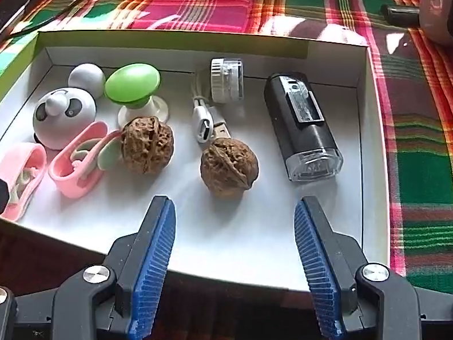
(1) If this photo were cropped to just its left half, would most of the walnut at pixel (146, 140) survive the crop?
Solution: yes
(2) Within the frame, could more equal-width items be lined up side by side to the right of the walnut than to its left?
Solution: yes
